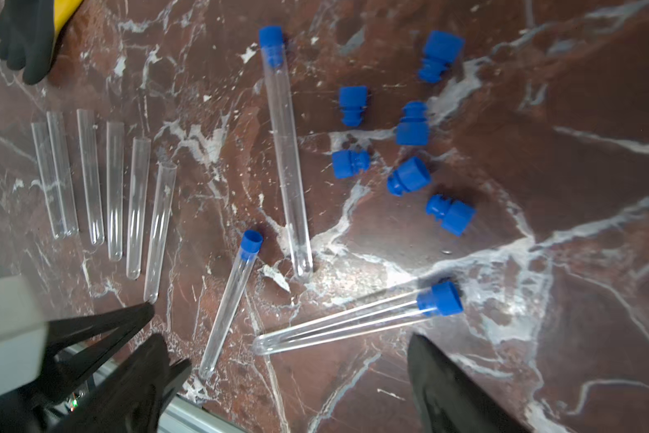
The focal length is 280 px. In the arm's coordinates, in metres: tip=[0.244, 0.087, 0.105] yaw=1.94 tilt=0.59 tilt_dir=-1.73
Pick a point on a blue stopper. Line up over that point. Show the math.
Blue stopper: pixel (411, 177)
Spot straight below the gripper: (364, 245)
Offset right in the image ≈ 0.026 m
Offset up in the image ≈ 0.046 m
Image right, in the arm's axes = (cos(yaw), sin(yaw)) = (cos(1.94), sin(1.94)) = (-0.361, 0.933)
Image up, in the arm's axes = (-sin(yaw), cos(yaw)) = (-0.933, -0.361)
Move = offset right × image right + offset up × image up = 0.026 × (-0.361, 0.933) + 0.046 × (-0.933, -0.361) = (-0.052, 0.008) m
Target = tip + move = (0.244, 0.087) + (-0.052, 0.008) = (0.192, 0.095) m
Distance to move = √((-0.052)² + 0.008²) = 0.053 m
Lined up already (within 0.02 m)? 0.053 ≥ 0.02, so no
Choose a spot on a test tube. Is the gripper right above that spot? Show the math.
Test tube: pixel (270, 35)
Spot straight below the gripper: (364, 245)
Offset right in the image ≈ -0.062 m
Offset up in the image ≈ 0.123 m
Image right, in the arm's axes = (cos(yaw), sin(yaw)) = (cos(1.94), sin(1.94)) = (-0.361, 0.933)
Image up, in the arm's axes = (-sin(yaw), cos(yaw)) = (-0.933, -0.361)
Move = offset right × image right + offset up × image up = -0.062 × (-0.361, 0.933) + 0.123 × (-0.933, -0.361) = (-0.092, -0.102) m
Target = tip + move = (0.244, 0.087) + (-0.092, -0.102) = (0.152, -0.015) m
Distance to move = √((-0.092)² + (-0.102)²) = 0.137 m
Lined up (within 0.02 m)? 0.137 ≥ 0.02, so no
